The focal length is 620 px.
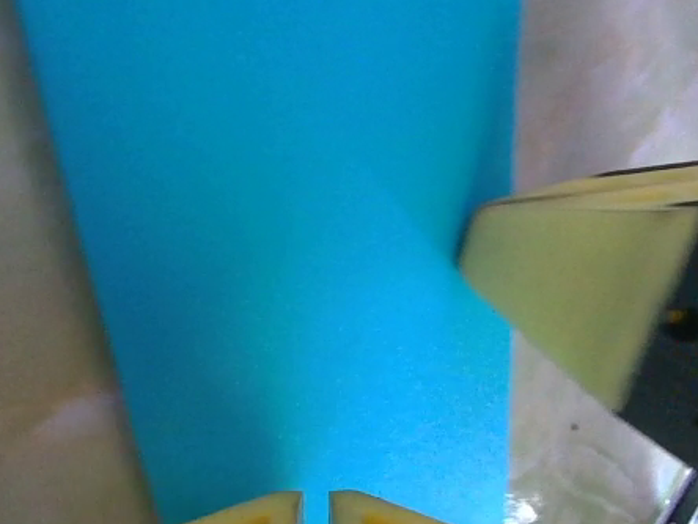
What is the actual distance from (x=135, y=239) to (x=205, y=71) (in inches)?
0.86

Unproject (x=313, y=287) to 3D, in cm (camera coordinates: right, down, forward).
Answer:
(-0.6, 0.4, 9.7)

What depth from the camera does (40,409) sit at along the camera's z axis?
0.219 feet

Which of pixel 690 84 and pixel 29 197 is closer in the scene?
pixel 29 197

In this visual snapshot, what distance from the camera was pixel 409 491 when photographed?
0.134m

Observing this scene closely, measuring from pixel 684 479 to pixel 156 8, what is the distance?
45.0 centimetres

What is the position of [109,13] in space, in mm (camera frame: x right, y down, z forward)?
(-25, -26, 64)

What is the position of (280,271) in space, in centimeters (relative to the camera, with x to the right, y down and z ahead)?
(-1.0, 0.1, 9.1)

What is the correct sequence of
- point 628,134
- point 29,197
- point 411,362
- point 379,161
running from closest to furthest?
point 29,197 → point 379,161 → point 411,362 → point 628,134

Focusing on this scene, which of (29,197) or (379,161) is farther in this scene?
(379,161)

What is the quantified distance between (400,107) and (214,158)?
38 millimetres

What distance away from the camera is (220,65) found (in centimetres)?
7.6

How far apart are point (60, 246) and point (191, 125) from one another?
21 millimetres

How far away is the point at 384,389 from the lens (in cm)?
11.8

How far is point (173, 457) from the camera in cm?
8.3

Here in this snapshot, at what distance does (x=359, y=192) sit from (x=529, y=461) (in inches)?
4.88

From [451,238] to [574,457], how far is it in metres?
0.134

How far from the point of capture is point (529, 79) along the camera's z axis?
0.134 m

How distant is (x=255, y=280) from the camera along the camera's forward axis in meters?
0.087

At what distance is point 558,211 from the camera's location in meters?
0.110

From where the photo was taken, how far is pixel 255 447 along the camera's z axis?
0.095 meters

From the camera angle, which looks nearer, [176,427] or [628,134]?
[176,427]

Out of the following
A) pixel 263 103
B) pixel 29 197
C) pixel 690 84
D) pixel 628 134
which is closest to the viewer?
pixel 29 197
